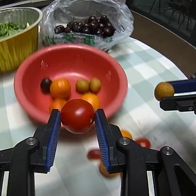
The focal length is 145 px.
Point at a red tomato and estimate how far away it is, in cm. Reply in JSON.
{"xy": [77, 119], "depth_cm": 11.6}
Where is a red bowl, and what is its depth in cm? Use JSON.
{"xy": [72, 58], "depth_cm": 32.4}
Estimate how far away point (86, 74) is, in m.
0.326
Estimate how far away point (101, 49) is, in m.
0.356
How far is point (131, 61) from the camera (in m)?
0.385
